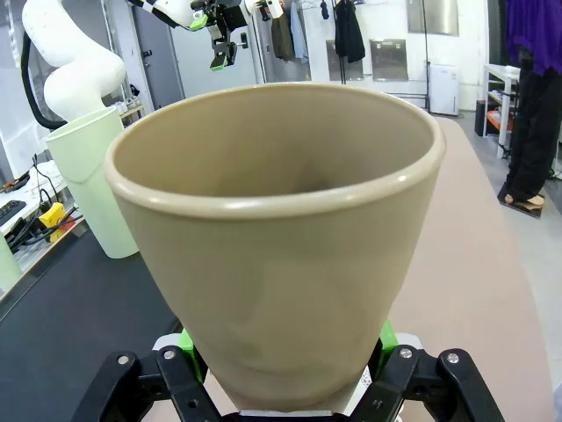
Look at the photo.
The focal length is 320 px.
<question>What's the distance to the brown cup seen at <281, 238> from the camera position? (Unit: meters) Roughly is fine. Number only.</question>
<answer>0.06</answer>
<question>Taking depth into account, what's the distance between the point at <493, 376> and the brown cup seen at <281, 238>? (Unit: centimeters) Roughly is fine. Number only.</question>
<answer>21</answer>
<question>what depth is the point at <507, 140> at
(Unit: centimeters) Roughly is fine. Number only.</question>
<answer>208</answer>
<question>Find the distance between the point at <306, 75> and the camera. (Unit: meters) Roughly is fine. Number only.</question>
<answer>3.58</answer>
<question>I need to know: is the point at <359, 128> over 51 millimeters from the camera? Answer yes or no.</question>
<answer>Yes.</answer>
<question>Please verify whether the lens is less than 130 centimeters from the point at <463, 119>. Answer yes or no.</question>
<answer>No.</answer>
